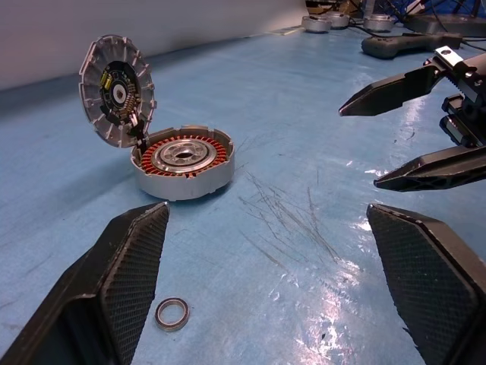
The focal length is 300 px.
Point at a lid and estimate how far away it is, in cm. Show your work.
Location: (115, 85)
Endpoints: (103, 36), (131, 145)
Apparent size = sqrt((131 - 103)^2 + (145 - 36)^2) = 113 px
Physical size ≈ 9.2 cm
Depth = focal length * physical size / apparent size = 300 * 9.2 / 113 = 24.4 cm
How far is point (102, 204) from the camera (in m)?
0.262
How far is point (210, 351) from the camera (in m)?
0.162
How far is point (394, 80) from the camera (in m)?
0.221
